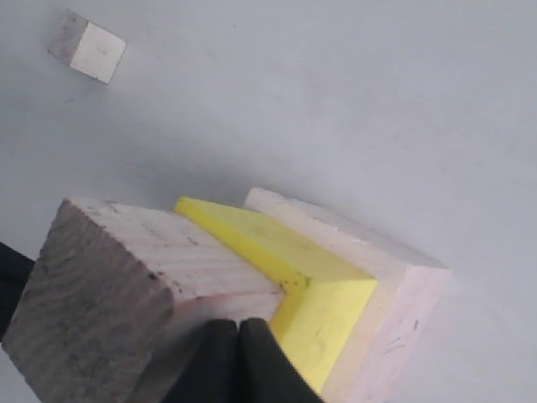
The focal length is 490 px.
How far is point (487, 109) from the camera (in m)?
0.252
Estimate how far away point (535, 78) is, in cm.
24.2
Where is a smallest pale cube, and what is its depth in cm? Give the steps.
Position in the image: (89, 49)
Opposite edges: (76, 69), (97, 26)
Span in pixels = sqrt((97 - 76)**2 + (69 - 26)**2) = 48 px
Physical span ~ 3.8 cm
Distance = focal length * physical span / span in pixels = 490 * 3.8 / 48 = 38.8 cm
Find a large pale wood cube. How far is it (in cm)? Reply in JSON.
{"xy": [126, 281], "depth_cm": 11.9}
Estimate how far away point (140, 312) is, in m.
0.115
